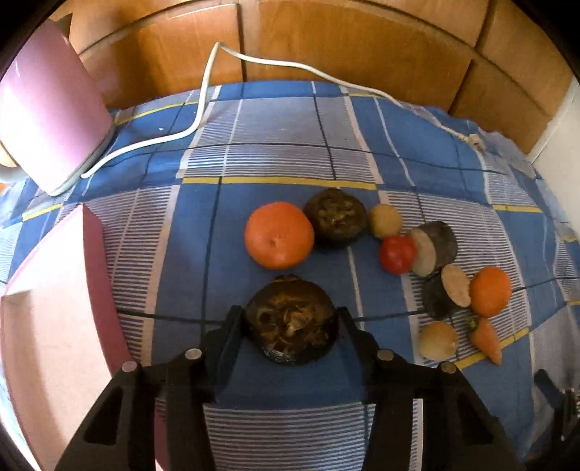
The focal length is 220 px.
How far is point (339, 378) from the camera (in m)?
0.110
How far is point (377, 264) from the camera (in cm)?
14.4
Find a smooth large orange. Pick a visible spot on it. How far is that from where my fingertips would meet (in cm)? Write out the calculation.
Where the fingertips would meet: pixel (287, 310), depth ~ 13.1 cm
Smooth large orange: pixel (279, 236), depth ~ 11.3 cm
Forward = object depth - fingertip depth = 11.3 - 13.1 = -1.8 cm
Right of the fingertips ~ -0.4 cm
Down from the fingertips ~ -4.3 cm
Distance = sqrt(forward**2 + right**2 + down**2) = sqrt((-1.8)**2 + (-0.4)**2 + (-4.3)**2) = 4.7 cm
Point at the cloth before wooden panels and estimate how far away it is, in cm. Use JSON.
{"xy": [356, 126], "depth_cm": 21.2}
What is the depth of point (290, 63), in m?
0.206
